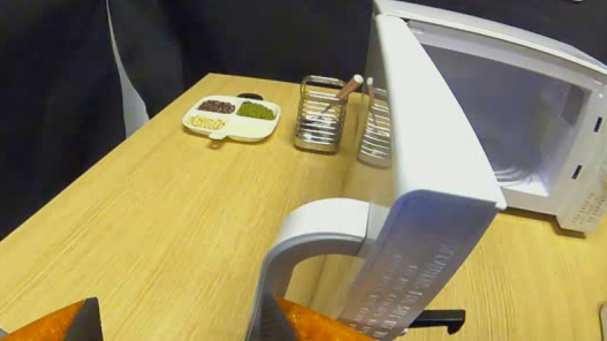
> Could you tell me how far apart the swung-out microwave door at column 425, row 188 and the point at column 39, row 232 really are, in inches? Return JSON.
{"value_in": 16.9}
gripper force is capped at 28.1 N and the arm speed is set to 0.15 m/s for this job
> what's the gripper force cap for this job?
28.1 N
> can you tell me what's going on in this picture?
a white microwave stands open on a light wooden table, with a divided dish of beans and a metal wire basket behind its door, and orange-tipped gripper fingers at the bottom edge.
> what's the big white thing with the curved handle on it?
an open microwave door
